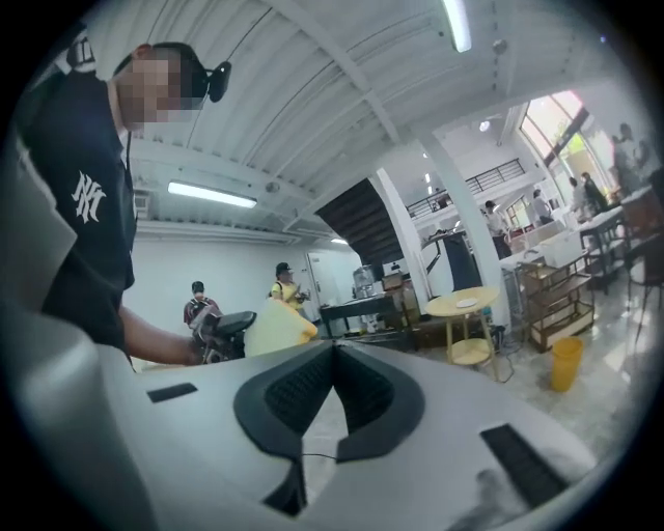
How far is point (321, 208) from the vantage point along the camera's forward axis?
314.8 cm

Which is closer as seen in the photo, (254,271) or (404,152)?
(404,152)

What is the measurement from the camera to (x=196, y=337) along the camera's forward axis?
0.225 m

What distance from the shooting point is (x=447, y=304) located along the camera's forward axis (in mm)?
1008

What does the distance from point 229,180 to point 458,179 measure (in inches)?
115.97

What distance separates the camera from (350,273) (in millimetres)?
5814

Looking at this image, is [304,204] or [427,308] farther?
[304,204]

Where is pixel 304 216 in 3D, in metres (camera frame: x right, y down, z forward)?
(-0.557, -0.953, 3.082)

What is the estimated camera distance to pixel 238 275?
9.619ft

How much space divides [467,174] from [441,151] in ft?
22.605

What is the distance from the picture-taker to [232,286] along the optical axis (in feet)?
9.116

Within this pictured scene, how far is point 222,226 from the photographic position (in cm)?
258.7

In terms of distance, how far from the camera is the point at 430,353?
5.126ft

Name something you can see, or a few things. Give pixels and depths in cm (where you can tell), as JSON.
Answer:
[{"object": "bread", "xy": [276, 326]}, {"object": "round wooden table", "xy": [473, 308], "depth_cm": 75.4}]

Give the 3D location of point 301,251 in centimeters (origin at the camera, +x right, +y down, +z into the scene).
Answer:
(-87.4, -33.6, 442.5)

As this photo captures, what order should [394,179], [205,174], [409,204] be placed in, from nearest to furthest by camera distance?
[205,174]
[394,179]
[409,204]

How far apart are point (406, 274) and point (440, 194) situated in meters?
6.149

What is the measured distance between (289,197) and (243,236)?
132.6 cm
